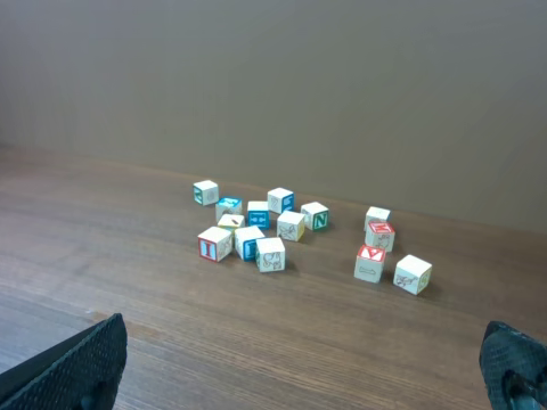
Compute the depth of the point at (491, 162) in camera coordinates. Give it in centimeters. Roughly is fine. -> About 52 cm.
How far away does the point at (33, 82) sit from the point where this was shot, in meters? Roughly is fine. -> The camera is 0.80 m from the point at (33, 82).
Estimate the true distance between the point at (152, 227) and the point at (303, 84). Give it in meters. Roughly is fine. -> Around 0.32 m, point to point.
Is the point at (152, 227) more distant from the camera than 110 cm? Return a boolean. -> False
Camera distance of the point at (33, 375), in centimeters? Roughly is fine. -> 7 cm, roughly.
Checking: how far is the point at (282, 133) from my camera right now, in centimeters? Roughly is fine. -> The camera is 63 cm from the point at (282, 133).
